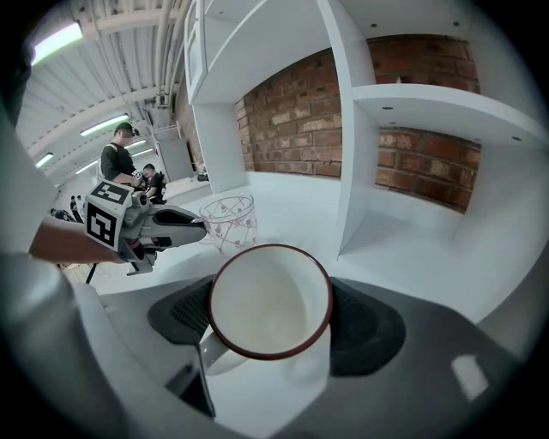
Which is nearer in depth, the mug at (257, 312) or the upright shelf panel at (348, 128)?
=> The mug.
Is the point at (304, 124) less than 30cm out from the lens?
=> No.
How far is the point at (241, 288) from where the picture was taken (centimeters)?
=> 8.4cm.
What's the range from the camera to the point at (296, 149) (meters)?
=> 0.545m.
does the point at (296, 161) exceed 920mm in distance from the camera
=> No.
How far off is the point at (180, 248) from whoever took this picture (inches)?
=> 11.9in.
